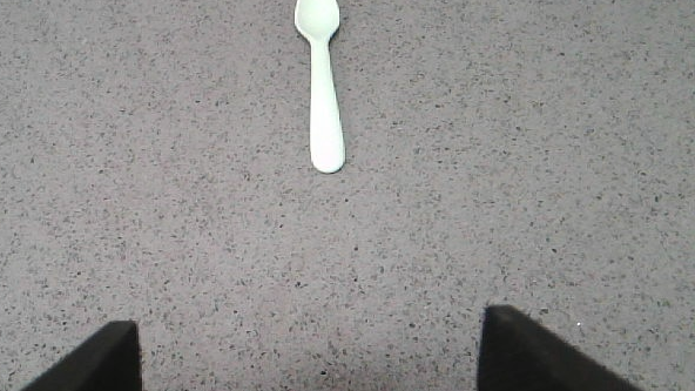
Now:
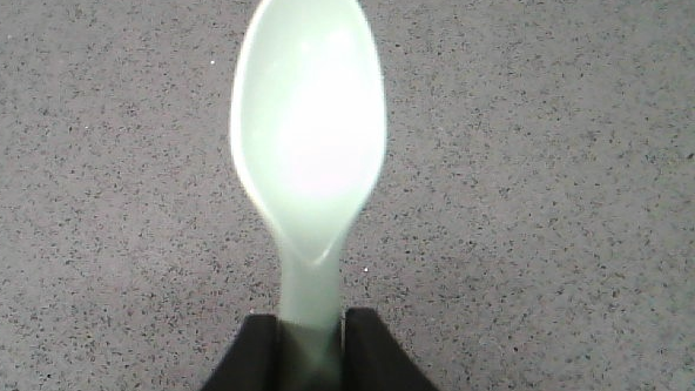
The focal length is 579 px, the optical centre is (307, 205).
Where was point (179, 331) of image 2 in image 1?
[209, 233]
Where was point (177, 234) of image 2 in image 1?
[209, 146]
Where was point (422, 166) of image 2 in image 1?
[453, 84]
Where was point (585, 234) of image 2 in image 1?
[622, 144]
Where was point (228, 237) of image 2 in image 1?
[259, 149]
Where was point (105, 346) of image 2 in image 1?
[136, 247]
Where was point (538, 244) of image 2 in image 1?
[574, 154]
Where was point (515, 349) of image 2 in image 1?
[553, 250]
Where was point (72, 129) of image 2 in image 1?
[109, 56]
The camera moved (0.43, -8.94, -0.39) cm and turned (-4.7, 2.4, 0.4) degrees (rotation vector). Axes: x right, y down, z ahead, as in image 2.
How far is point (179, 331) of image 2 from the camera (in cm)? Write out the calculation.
Match in image 1: (209, 233)
Lens distortion: small
With the camera's turn undone = (209, 233) rotated by (4.7, -2.4, -0.4) degrees = (184, 186)
Disparity in y = 186 - 331 = -145 px
Pixels from centre = 186 - 205 = -19 px
Depth = (focal length * move down - pixels from centre * move ahead) / disparity = (579 * (-8.94) - (-19) * (-0.39)) / (-145) = (-5176.26 - 7.41) / (-145) = -5183.67 / (-145) = 35.7 cm
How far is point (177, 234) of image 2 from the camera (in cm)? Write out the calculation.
Match in image 1: (209, 146)
Lens distortion: small
With the camera's turn undone = (209, 146) rotated by (4.7, -2.4, -0.4) degrees = (182, 98)
Disparity in y = 98 - 234 = -136 px
Pixels from centre = 98 - 205 = -107 px
Depth = (focal length * move down - pixels from centre * move ahead) / disparity = (579 * (-8.94) - (-107) * (-0.39)) / (-136) = (-5176.26 - 41.73) / (-136) = -5217.99 / (-136) = 38.4 cm
